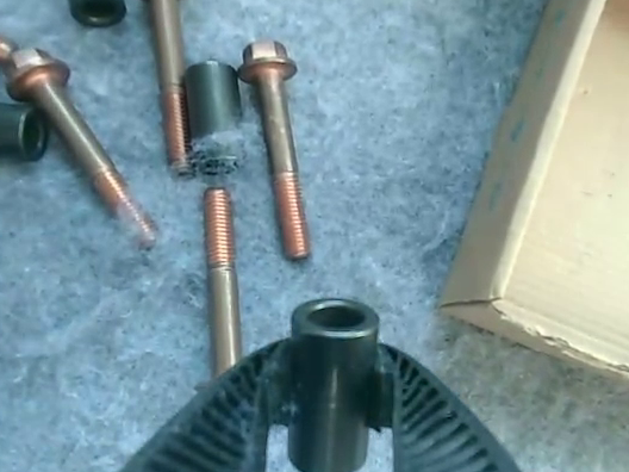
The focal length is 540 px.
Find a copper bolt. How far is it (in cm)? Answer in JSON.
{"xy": [267, 64], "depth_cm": 18.4}
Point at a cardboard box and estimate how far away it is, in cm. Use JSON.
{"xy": [592, 255], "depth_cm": 20.3}
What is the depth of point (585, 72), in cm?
21.4
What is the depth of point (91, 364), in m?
0.176
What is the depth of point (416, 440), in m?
0.094
